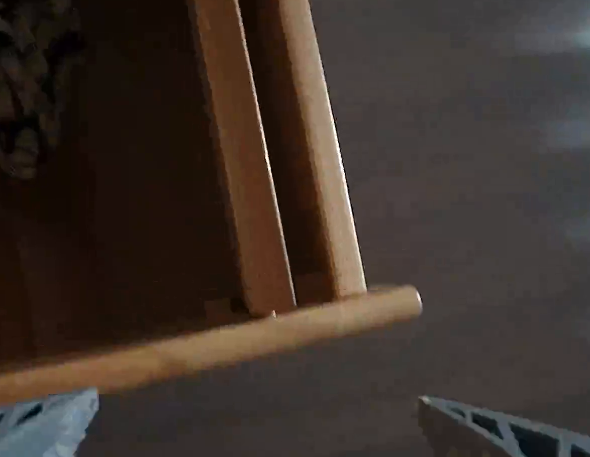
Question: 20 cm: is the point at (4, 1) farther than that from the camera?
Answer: Yes

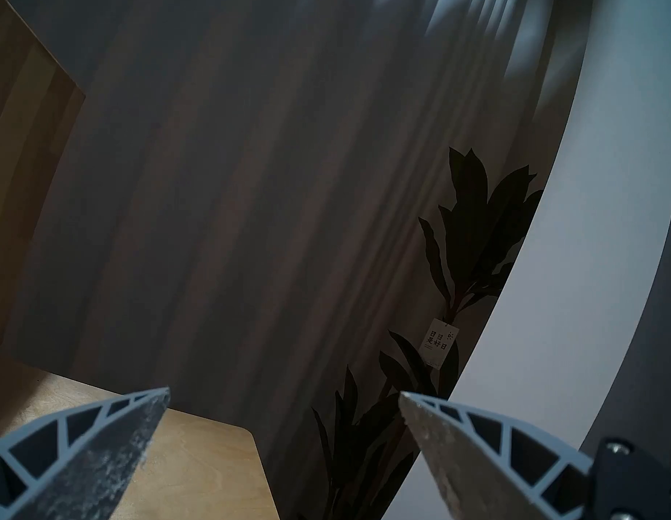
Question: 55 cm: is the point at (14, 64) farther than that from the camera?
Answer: No

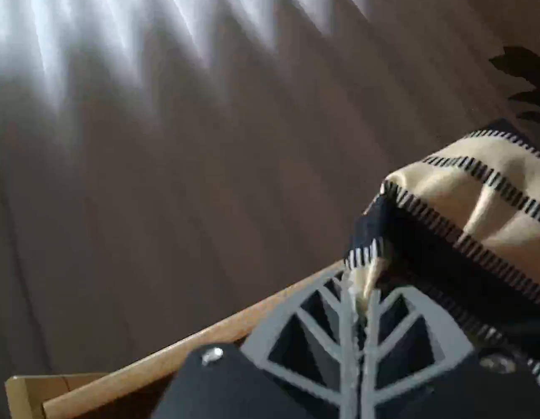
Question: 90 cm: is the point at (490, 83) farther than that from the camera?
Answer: Yes

